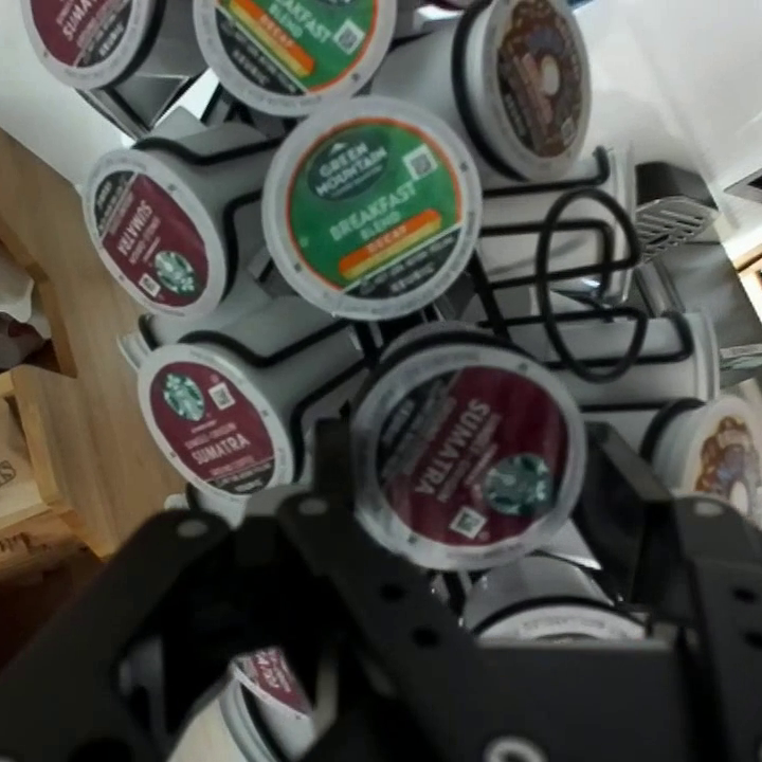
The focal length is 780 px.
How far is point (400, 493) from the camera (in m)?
0.153
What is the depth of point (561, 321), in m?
0.219
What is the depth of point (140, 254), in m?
0.207
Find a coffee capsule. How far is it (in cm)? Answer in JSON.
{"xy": [461, 467], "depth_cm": 15.2}
